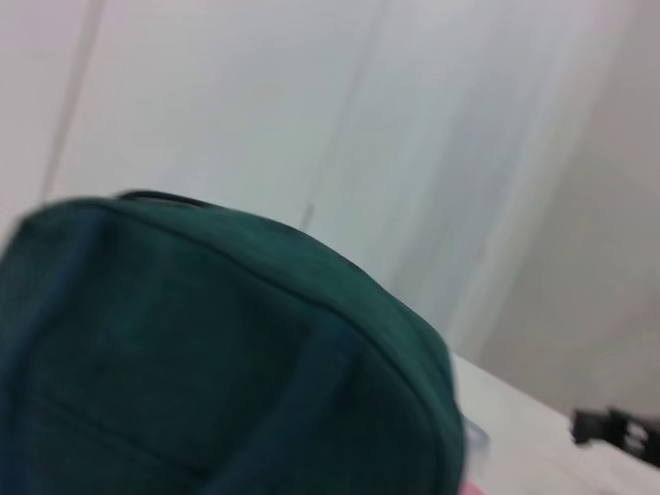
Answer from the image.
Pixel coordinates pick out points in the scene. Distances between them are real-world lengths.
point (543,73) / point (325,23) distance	718mm.
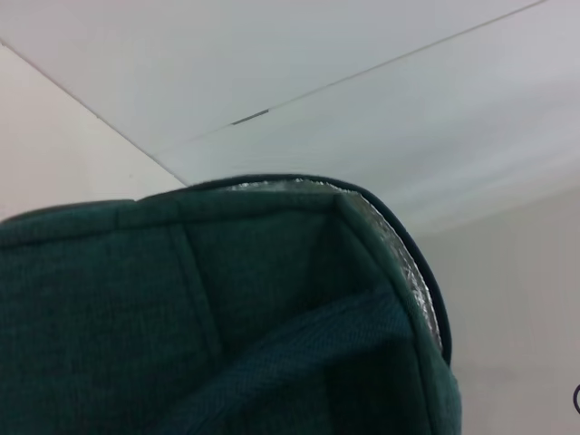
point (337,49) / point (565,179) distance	988mm.
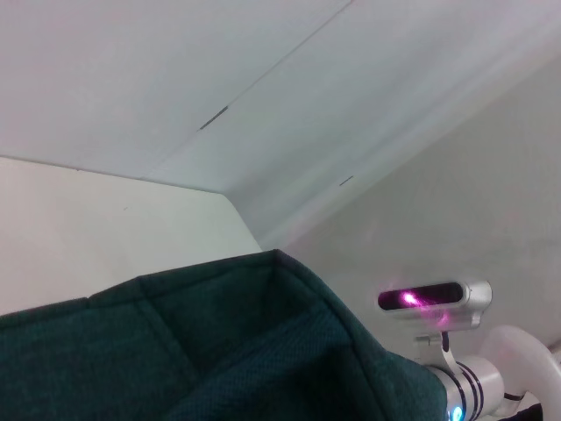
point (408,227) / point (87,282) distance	1119mm.
